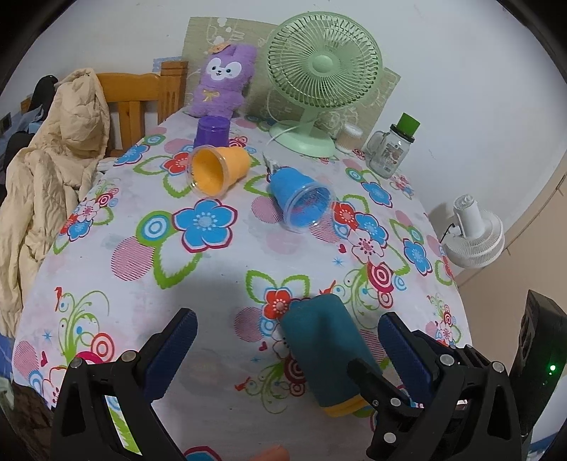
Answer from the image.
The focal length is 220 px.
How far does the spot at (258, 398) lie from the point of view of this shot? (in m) Looks like 0.166 m.
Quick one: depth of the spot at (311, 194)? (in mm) That's 318 mm.
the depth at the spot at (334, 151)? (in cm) It's roughly 51.9 cm from the lens.
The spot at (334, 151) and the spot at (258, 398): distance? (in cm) The distance is about 54.6 cm.
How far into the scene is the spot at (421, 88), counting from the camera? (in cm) Roughly 42.0 cm.
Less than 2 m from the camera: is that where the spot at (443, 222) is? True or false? True
